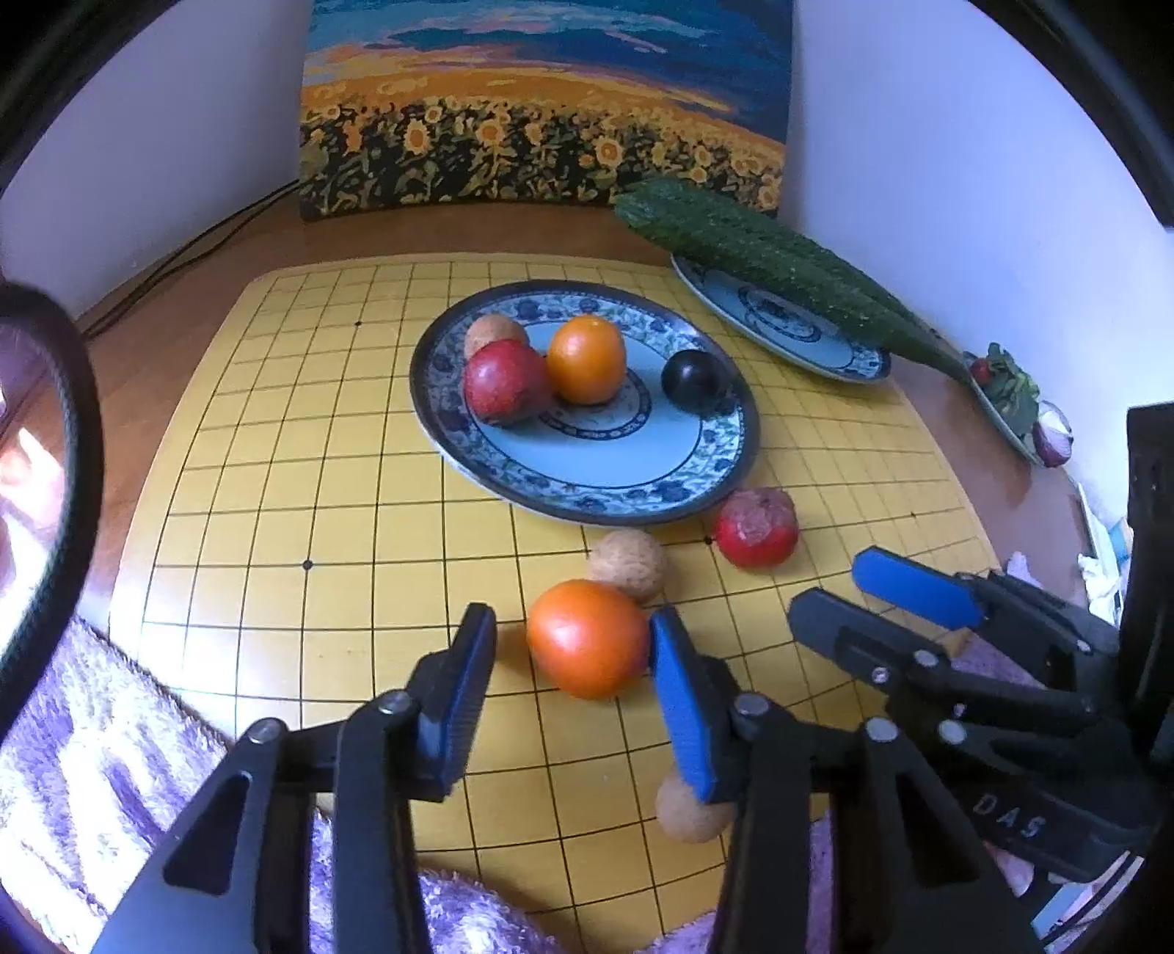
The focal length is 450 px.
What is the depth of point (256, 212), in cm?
27.9
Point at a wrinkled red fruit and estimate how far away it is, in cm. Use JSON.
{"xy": [756, 528], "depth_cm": 13.8}
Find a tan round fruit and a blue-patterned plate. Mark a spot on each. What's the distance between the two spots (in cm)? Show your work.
Tan round fruit: pixel (628, 563), depth ≈ 12.6 cm
Blue-patterned plate: pixel (704, 483), depth ≈ 16.4 cm
Offset in the image plane ≈ 4.1 cm
Depth offset = 16.4 - 12.6 = 3.8 cm
Straight-line distance = sqrt(offset in the image plane^2 + depth offset^2) = sqrt(4.1^2 + 3.8^2) = 5.6 cm
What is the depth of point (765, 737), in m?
0.065
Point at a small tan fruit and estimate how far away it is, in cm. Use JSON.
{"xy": [686, 812], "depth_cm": 9.1}
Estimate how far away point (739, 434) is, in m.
0.181
